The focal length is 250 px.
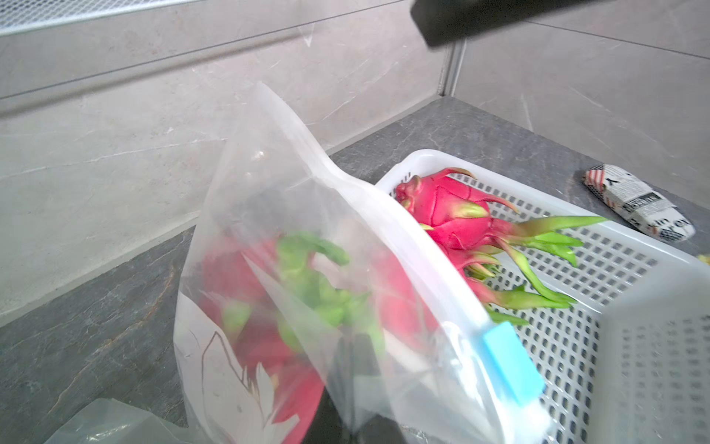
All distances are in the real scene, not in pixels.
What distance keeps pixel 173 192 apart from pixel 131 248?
4.27 inches

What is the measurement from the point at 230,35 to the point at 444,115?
50.6 centimetres

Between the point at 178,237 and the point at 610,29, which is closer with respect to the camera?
the point at 178,237

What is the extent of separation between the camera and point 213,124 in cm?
40.5

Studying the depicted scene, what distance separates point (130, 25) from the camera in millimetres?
289

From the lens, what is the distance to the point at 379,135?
23.47 inches

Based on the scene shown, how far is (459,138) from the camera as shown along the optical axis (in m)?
0.583

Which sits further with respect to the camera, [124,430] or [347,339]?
[124,430]

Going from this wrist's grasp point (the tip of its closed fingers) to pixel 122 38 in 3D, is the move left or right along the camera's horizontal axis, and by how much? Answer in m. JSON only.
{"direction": "left", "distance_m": 0.272}

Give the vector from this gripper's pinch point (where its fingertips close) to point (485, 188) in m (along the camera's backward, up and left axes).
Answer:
(-0.254, 0.082, -0.184)

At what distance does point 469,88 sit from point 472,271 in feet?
2.065

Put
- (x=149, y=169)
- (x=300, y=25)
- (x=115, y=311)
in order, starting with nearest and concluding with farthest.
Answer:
(x=115, y=311)
(x=149, y=169)
(x=300, y=25)

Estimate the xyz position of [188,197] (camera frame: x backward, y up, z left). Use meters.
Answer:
(-0.439, 0.024, 0.293)

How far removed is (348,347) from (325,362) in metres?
0.010

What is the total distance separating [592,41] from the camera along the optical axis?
1.661 ft

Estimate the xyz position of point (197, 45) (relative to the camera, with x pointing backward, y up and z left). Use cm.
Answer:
(-33.8, 21.3, 21.4)

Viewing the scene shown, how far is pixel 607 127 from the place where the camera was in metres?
0.548

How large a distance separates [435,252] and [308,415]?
0.381 feet

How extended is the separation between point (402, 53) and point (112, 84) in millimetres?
544

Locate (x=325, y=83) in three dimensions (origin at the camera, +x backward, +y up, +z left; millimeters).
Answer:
(-499, 242, 57)

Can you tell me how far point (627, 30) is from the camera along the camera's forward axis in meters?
0.465

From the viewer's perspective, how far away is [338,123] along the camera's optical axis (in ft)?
1.878

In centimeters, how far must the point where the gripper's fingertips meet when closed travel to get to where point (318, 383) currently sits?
7.2

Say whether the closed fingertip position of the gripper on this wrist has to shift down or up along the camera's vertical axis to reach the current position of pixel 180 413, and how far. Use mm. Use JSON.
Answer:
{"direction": "down", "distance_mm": 153}

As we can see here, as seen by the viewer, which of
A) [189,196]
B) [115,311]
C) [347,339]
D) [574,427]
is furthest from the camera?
[189,196]

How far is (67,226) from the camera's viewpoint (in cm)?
35.4

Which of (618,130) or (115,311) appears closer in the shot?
(115,311)
